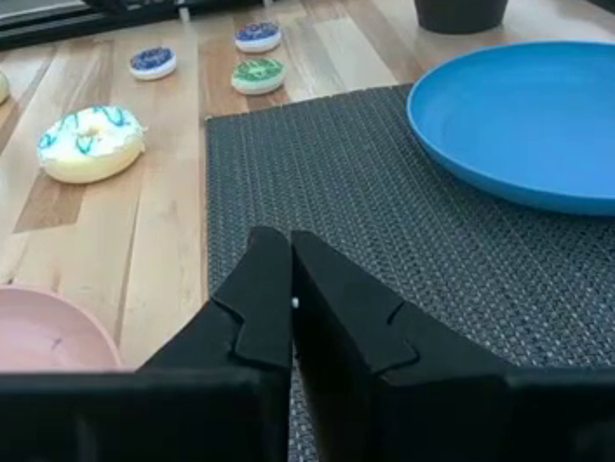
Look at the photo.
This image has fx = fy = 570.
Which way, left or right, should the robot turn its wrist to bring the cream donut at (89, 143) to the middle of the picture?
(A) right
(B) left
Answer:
(B)
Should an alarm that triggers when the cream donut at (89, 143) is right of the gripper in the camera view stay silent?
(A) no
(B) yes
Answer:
(B)
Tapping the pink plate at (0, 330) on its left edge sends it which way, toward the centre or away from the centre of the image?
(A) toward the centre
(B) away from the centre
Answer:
(A)
